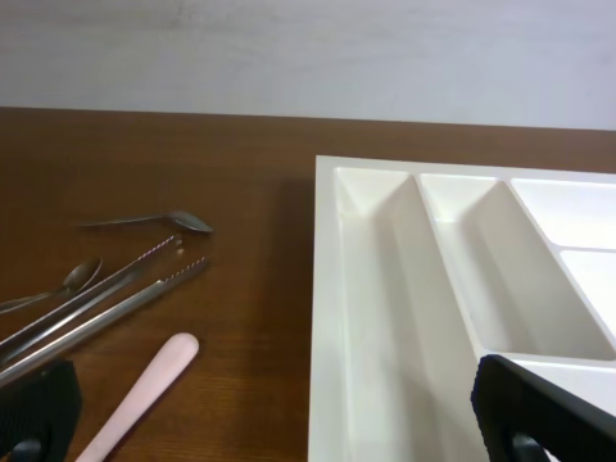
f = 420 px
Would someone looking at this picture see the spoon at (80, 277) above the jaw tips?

yes

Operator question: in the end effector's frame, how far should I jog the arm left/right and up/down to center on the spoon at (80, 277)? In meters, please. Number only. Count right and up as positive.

-0.161, -0.108

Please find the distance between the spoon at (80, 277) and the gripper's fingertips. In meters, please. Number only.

0.288

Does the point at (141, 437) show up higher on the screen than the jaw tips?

no

